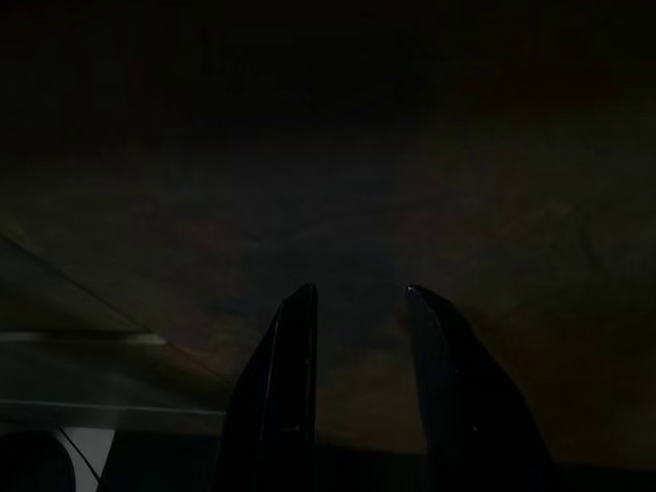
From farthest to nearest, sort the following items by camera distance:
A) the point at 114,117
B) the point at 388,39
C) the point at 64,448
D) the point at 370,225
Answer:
1. the point at 64,448
2. the point at 370,225
3. the point at 114,117
4. the point at 388,39

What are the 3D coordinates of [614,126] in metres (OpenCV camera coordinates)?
(0.065, -0.027, 0.094)

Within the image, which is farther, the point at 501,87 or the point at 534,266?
the point at 534,266

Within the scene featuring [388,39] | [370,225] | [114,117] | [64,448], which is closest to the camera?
[388,39]

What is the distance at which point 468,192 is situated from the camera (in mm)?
118

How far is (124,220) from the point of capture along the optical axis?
15.0 centimetres

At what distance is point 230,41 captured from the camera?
8.6 centimetres

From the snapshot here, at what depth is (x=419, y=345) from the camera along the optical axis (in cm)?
10.2

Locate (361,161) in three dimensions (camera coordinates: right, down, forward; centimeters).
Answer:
(0.9, -2.3, 11.1)

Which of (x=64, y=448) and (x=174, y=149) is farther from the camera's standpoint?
(x=64, y=448)

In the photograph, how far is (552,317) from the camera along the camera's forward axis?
18.1cm

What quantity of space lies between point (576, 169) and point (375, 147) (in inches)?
2.03

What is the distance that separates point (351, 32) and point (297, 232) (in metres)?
0.074

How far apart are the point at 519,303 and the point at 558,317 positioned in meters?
0.023

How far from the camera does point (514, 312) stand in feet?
0.592

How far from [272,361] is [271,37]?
0.210 feet

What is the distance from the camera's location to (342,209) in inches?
5.11

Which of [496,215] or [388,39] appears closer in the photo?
[388,39]

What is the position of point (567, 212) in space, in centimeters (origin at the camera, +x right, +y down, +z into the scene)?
(6.9, -1.0, 12.1)

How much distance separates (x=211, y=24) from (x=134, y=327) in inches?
8.50

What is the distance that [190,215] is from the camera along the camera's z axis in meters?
0.143

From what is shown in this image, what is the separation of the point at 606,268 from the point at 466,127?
0.086 meters

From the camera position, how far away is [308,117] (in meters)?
0.101
